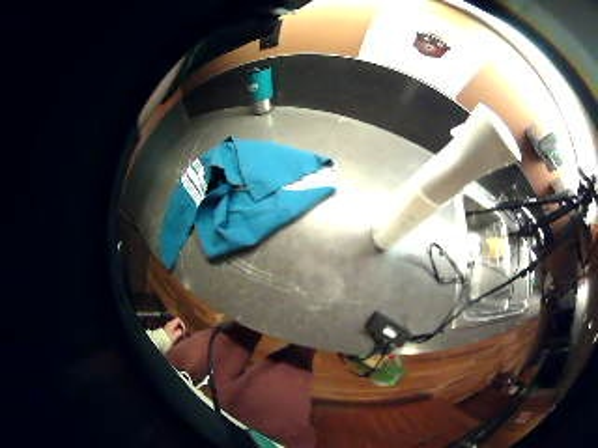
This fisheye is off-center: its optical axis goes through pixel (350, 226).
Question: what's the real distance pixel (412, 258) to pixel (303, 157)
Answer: about 33.2 centimetres

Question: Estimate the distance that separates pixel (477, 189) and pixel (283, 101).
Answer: about 81.9 centimetres

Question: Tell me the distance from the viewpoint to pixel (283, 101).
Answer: about 40.4 centimetres

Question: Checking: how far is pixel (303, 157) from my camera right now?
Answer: about 32.9 centimetres

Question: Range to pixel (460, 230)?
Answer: about 34.5 centimetres

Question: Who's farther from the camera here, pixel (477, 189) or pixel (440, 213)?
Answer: pixel (477, 189)

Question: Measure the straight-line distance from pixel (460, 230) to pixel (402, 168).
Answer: about 23.2 centimetres

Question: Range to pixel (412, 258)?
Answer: about 29.8 centimetres

